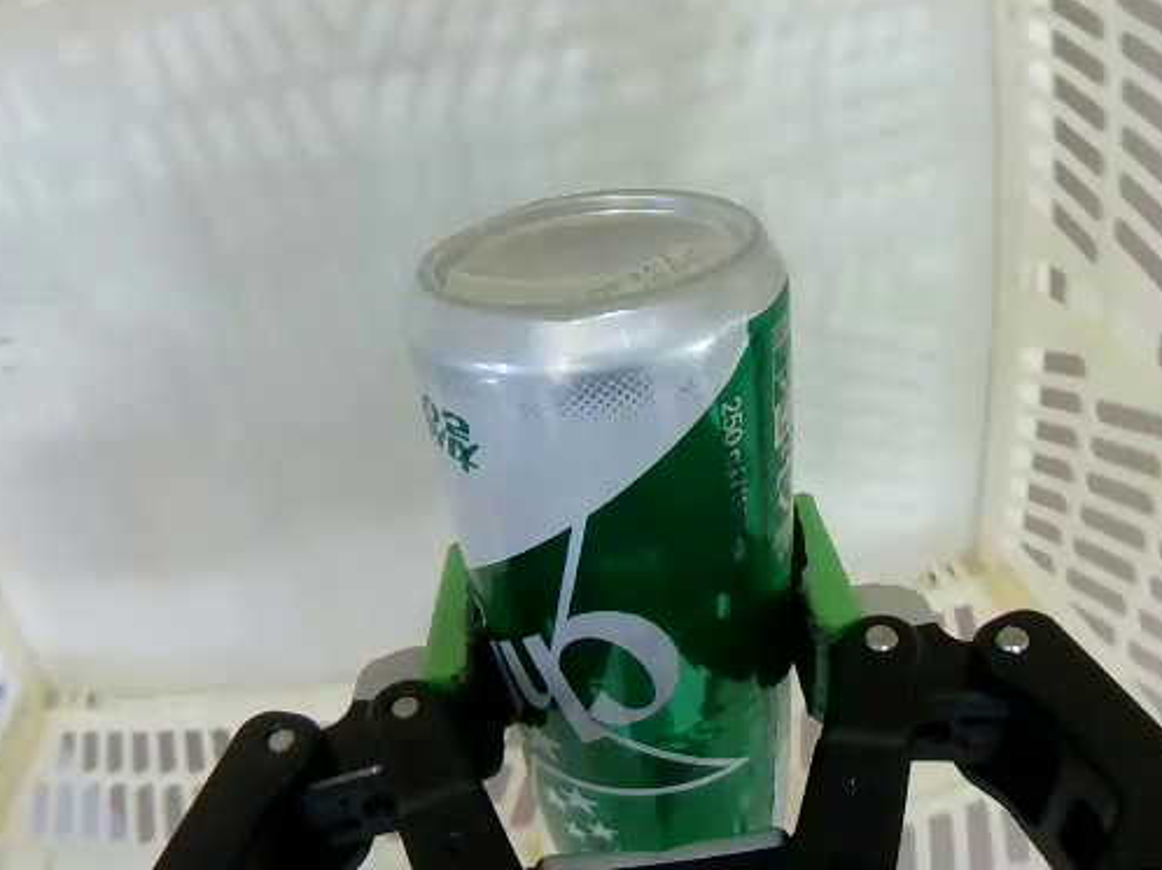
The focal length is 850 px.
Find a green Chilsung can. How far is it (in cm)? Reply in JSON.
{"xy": [598, 334], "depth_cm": 9.3}
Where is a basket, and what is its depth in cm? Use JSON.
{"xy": [211, 29], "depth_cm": 19.6}
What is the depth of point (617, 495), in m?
0.098
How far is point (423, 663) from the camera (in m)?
0.113
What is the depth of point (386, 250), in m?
0.222
